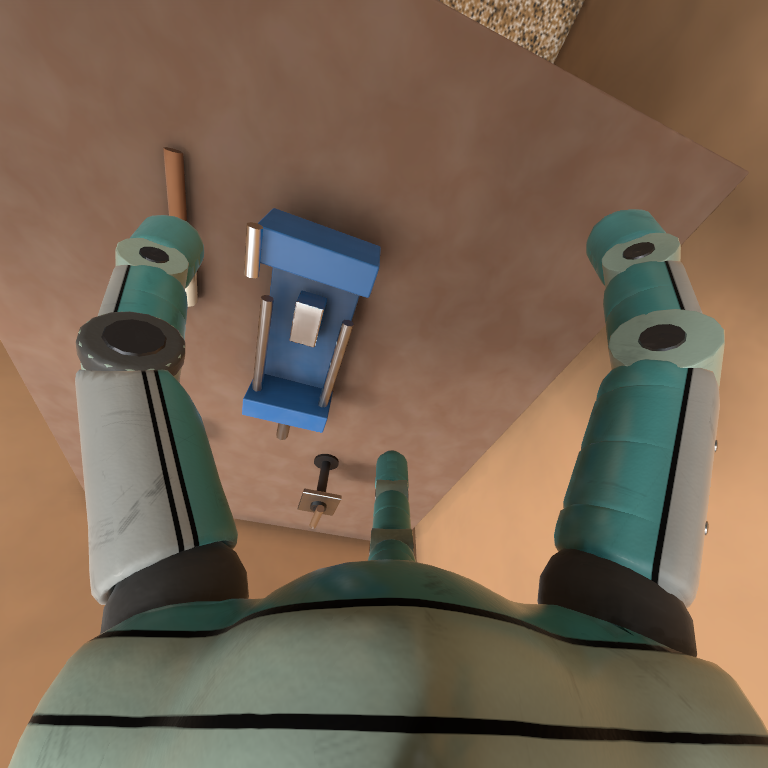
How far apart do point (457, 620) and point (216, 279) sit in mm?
397

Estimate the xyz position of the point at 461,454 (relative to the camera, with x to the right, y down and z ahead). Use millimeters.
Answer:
(133, 121, 554)

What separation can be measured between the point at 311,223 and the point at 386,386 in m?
0.23

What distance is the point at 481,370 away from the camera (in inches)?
16.85

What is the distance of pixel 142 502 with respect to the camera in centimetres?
4.9

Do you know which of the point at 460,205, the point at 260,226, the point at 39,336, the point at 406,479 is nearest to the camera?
the point at 406,479

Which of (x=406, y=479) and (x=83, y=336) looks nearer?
(x=83, y=336)

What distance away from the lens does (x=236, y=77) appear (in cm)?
24.2

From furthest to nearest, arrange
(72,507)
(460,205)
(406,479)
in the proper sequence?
(72,507), (460,205), (406,479)

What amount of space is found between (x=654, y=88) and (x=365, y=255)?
21.79 inches

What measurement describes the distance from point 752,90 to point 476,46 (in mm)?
347

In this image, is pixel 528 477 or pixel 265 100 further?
pixel 528 477

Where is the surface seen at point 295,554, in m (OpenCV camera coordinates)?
(-0.200, 0.385, 0.726)

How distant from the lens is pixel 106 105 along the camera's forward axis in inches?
10.02

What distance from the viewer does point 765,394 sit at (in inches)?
10.54

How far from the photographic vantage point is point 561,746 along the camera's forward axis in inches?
0.92

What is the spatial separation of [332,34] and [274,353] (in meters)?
0.28

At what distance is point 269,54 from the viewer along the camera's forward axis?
0.23 metres

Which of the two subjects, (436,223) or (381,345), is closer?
(436,223)

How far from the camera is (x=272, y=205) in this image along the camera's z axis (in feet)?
0.98

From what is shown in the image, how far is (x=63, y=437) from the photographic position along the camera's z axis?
1.789 ft

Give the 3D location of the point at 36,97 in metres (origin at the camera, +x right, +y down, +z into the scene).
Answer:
(-0.272, -0.224, 0.252)

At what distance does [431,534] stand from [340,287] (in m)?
0.68
